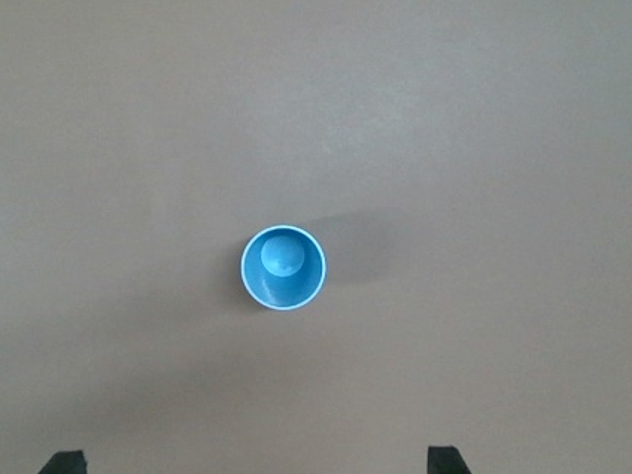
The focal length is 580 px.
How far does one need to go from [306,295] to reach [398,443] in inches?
8.67

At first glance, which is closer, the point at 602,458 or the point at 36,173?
the point at 36,173

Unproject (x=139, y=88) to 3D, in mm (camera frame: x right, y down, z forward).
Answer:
(-188, -157, 608)

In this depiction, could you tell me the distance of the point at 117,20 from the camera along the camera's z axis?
0.599 meters

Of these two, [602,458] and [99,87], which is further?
[602,458]

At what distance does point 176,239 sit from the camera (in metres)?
0.626

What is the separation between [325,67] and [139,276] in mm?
302

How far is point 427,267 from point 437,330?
2.81 inches

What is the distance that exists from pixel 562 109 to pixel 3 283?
0.635 meters

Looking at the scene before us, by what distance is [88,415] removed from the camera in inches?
25.09

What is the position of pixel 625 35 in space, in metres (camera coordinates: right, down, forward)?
(0.326, -0.213, 0.619)

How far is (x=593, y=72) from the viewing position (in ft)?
2.039

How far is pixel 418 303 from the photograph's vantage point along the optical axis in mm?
641

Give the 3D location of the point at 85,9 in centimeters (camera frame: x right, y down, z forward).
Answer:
(-24.1, -23.8, 59.7)

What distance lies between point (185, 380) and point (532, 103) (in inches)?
19.06

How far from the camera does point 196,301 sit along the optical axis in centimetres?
63.3

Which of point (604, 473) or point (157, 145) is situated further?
point (604, 473)

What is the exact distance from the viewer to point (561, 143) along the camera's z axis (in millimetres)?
628

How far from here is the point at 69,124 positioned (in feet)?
1.994

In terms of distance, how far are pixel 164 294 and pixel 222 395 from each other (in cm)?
13.1

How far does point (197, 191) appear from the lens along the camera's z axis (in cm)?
62.2
